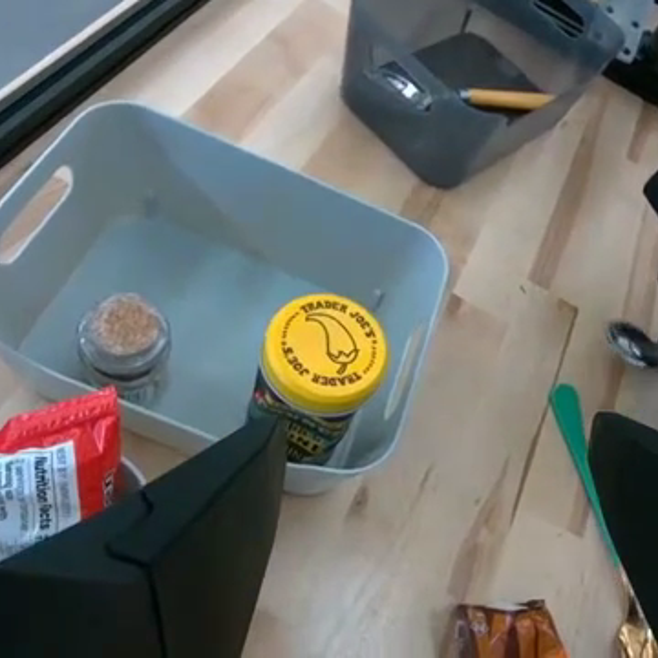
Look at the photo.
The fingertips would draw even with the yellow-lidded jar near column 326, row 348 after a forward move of 4.6 inches.
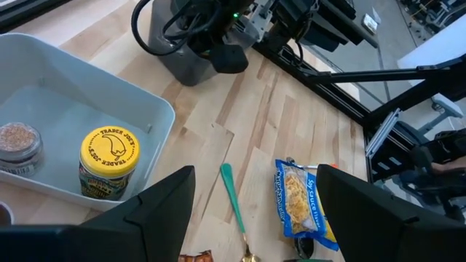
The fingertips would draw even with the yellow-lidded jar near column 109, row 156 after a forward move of 3.6 inches.
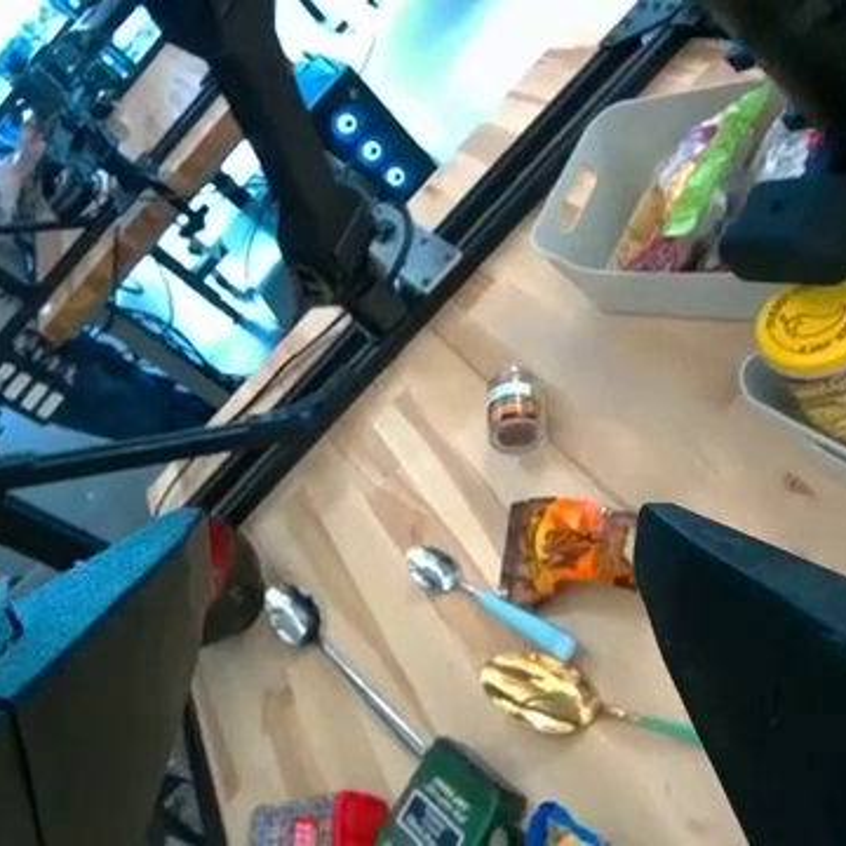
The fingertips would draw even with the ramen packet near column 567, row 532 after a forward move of 13.0 inches.
